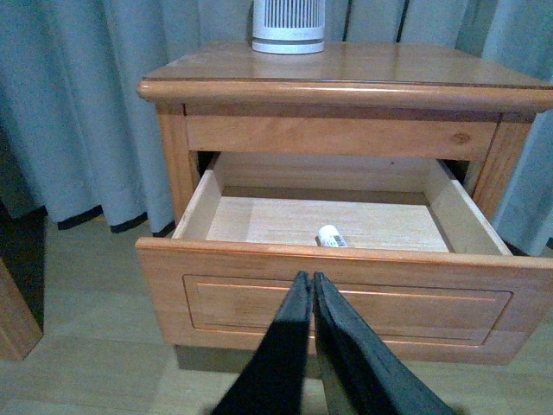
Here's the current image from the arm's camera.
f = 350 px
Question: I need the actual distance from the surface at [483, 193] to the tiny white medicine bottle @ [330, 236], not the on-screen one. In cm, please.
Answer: 21.3 cm

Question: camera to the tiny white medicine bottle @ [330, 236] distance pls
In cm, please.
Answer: 44.1 cm

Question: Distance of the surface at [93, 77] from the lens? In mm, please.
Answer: 716 mm

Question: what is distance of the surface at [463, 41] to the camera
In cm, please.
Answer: 67.1 cm

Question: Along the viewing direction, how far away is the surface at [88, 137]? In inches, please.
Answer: 30.7 in

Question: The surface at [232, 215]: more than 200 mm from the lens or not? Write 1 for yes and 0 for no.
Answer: 1

